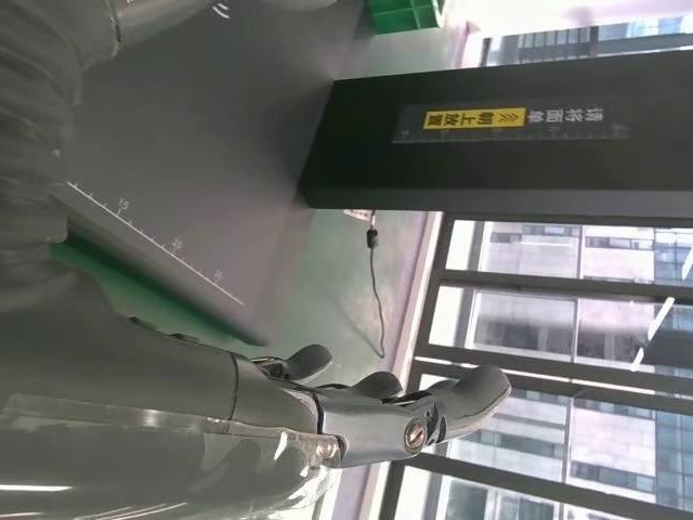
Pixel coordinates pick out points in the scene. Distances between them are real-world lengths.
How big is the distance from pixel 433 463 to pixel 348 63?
2.51 m

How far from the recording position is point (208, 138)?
0.34 m

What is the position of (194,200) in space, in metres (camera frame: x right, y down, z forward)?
(-0.104, -0.041, 0.332)

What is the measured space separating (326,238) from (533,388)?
2349mm

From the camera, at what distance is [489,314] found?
2840 mm

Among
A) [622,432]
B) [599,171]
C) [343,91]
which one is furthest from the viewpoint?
[622,432]

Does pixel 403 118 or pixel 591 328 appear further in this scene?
pixel 591 328

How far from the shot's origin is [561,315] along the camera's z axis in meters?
2.64

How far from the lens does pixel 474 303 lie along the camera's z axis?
292.1 cm

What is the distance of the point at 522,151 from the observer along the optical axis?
0.37 metres

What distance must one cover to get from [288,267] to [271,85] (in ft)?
0.53

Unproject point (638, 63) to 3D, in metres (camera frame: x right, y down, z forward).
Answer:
(0.239, -0.161, 0.361)

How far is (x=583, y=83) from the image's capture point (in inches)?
14.72

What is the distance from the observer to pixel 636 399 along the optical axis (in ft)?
7.38

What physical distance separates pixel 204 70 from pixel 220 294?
0.526ft

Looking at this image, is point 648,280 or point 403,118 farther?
point 648,280

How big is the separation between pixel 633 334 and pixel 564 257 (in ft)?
2.04

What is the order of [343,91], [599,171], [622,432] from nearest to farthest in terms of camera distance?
1. [599,171]
2. [343,91]
3. [622,432]

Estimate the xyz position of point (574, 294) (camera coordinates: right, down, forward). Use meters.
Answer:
(1.355, 0.203, 2.654)

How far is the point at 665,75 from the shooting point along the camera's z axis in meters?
0.35

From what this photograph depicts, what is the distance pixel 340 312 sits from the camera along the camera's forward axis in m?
0.61

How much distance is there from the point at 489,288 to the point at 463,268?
236 millimetres

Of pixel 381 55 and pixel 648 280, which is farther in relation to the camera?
pixel 648 280
